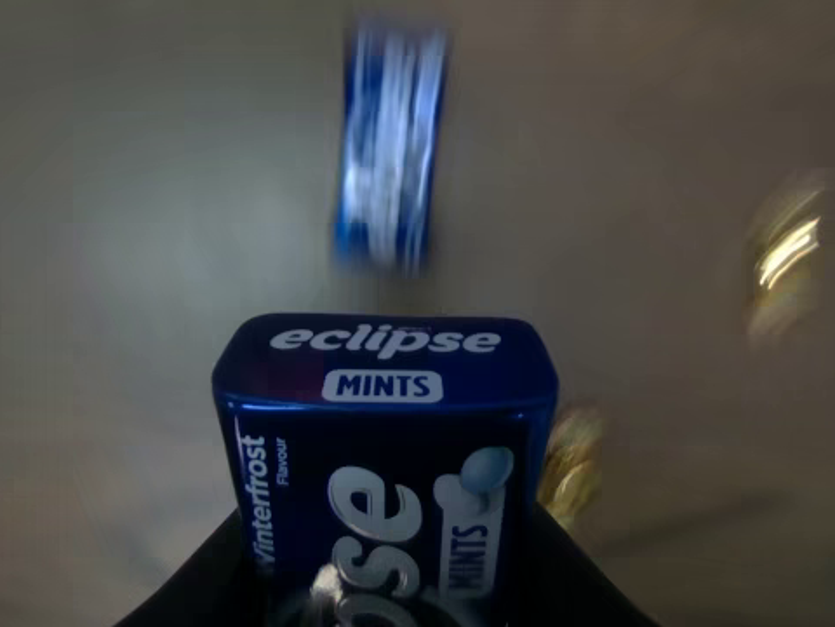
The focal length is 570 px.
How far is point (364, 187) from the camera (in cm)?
23.7
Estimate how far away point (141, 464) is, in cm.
24.4
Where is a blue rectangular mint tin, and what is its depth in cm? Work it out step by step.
Location: (387, 438)
Edges: (232, 470), (540, 470)
Size in the image = 540 − 232 = 308 px
Physical size ≈ 3.5 cm
Depth = focal length × physical size / size in the image = 570 × 3.5 / 308 = 6.5 cm
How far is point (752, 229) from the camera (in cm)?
25.3
